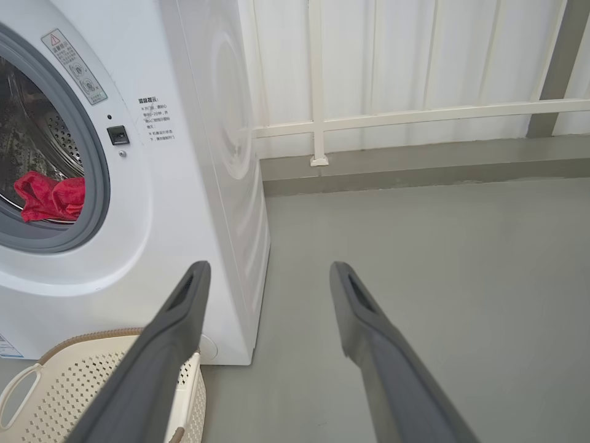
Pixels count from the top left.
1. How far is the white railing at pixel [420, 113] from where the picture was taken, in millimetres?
1144
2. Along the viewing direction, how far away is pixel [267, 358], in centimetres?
60.1
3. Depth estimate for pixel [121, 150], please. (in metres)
0.356
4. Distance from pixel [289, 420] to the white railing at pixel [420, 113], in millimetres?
1068
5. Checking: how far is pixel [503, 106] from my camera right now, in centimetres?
114.1
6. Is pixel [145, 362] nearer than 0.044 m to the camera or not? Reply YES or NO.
NO.
